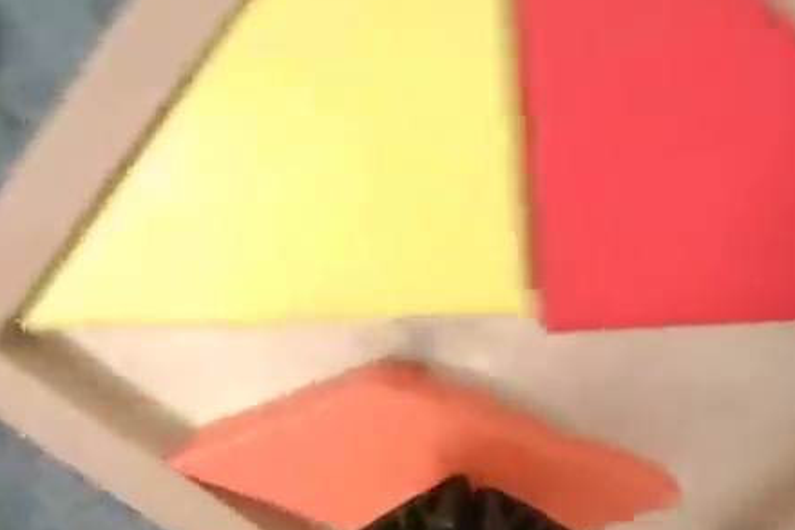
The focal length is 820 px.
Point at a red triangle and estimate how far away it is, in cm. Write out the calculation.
Location: (718, 181)
Opposite edges: (766, 4), (776, 318)
Apparent size = √((776 - 766)² + (318 - 4)²) = 314 px
True size ≈ 4.0 cm
Depth = focal length · true size / apparent size = 820 · 4.0 / 314 = 10.4 cm
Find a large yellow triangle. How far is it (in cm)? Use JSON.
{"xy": [330, 172], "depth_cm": 10.9}
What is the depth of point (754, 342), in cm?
12.2
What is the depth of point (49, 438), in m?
0.12
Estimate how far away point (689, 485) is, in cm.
13.1
